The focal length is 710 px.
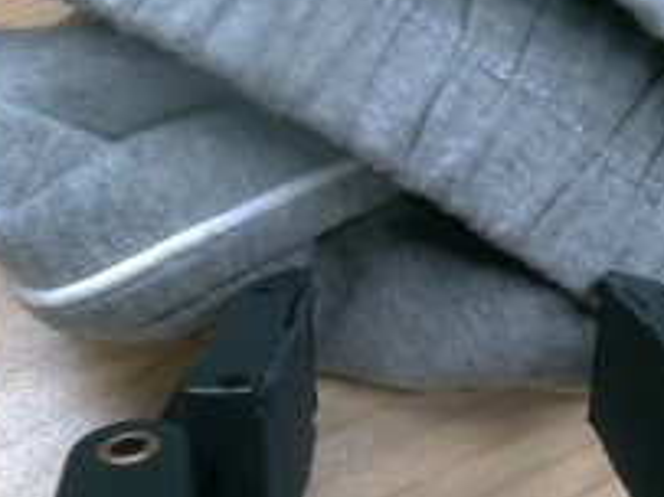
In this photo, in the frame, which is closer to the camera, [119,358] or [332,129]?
[332,129]

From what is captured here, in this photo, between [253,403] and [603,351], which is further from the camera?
[603,351]

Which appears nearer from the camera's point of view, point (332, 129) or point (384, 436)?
point (332, 129)

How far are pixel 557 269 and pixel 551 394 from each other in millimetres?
36

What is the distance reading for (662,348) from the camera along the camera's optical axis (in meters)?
0.07

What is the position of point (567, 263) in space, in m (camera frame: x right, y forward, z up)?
(0.031, 0.092, -0.002)

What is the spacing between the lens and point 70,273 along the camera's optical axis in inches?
3.31

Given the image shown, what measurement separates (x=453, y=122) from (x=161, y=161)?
35 millimetres

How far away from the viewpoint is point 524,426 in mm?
116

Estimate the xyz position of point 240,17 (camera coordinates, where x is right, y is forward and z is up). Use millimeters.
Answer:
(-10, 84, 26)

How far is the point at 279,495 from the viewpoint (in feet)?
0.24

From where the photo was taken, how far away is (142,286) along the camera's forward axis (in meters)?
0.09

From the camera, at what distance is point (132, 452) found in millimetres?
68

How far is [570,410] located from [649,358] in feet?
0.14

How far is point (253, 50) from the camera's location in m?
0.08

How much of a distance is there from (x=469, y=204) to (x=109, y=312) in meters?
0.04

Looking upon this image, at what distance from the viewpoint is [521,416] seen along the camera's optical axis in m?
0.12
